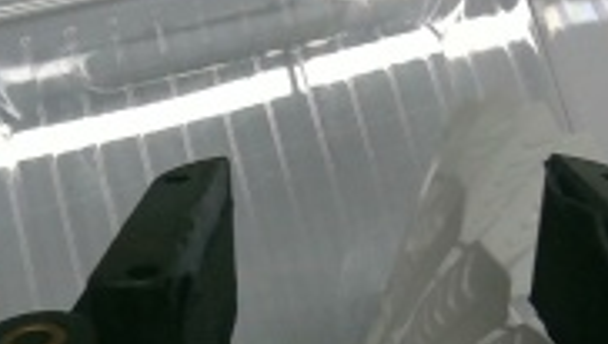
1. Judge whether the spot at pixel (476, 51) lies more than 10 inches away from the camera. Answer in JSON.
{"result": false}
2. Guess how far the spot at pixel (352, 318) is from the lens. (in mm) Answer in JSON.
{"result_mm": 166}
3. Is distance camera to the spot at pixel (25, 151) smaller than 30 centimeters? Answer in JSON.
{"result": true}
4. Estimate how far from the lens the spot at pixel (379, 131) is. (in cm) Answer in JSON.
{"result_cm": 17.8}
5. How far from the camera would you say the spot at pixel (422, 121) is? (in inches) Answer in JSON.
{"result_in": 7.0}
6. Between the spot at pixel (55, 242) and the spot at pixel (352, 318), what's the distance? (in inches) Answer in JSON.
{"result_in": 2.8}
